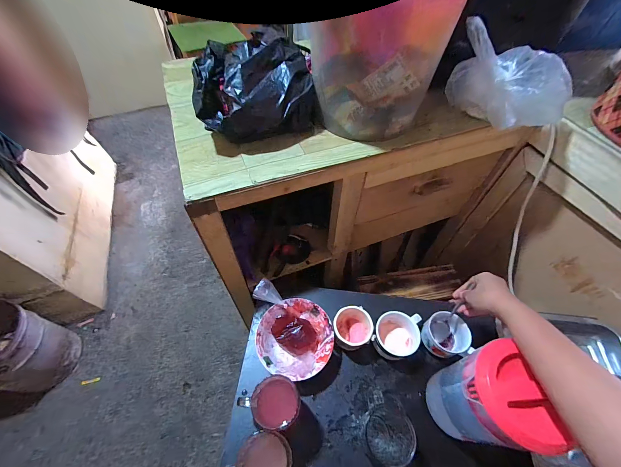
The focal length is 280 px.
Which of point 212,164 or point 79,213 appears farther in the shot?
point 79,213

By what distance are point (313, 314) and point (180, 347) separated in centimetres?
103.4

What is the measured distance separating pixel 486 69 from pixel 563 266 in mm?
532

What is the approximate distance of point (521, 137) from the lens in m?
0.676

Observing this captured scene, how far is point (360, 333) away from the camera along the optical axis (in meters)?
0.591

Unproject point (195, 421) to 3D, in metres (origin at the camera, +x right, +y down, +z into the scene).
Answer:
(-0.484, 0.784, 1.155)

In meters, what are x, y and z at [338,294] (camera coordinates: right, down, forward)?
(0.069, 0.150, 0.680)

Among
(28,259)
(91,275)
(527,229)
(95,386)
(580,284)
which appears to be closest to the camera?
(580,284)

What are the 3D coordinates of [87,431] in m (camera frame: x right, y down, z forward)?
(-0.942, 0.833, 1.164)

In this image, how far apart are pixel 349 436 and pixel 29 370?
136.7 centimetres

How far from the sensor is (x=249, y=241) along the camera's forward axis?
71.2cm

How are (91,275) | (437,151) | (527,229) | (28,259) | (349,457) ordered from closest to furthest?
(349,457)
(437,151)
(527,229)
(28,259)
(91,275)

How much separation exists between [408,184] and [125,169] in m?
2.266

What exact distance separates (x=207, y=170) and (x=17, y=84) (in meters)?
1.411

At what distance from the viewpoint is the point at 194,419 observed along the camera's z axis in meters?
1.158

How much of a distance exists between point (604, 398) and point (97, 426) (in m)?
1.634

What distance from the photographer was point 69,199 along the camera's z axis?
1427 millimetres

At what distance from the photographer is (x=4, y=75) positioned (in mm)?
1113

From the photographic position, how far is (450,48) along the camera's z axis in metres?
0.585

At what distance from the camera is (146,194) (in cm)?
202.2

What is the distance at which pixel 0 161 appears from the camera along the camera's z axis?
3.448 ft

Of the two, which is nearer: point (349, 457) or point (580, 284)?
point (349, 457)

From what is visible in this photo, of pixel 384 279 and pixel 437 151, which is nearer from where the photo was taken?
pixel 437 151
